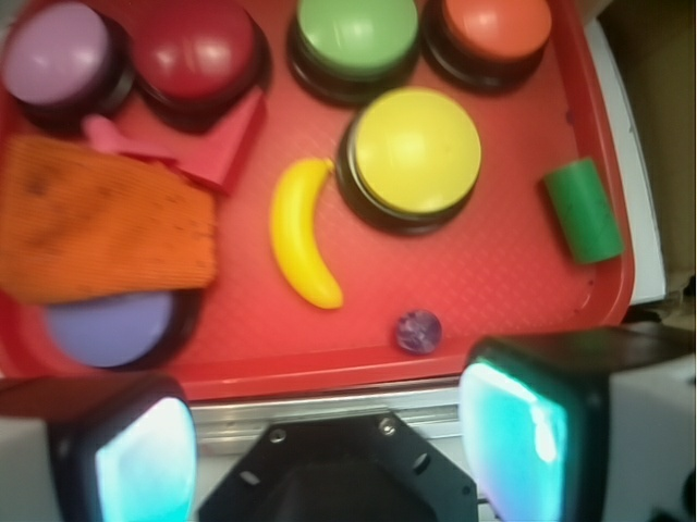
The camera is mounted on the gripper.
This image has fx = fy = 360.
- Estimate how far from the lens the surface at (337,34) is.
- Somewhere near 20.6 cm.
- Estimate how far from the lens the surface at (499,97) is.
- Somewhere near 24.0 cm.
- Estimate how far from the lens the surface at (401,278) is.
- Somewhere near 22.5 cm.
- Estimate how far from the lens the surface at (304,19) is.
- Somewhere near 20.7 cm.
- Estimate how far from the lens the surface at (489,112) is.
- Somewhere near 23.9 cm.
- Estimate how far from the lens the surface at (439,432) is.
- Somewhere near 20.7 cm.
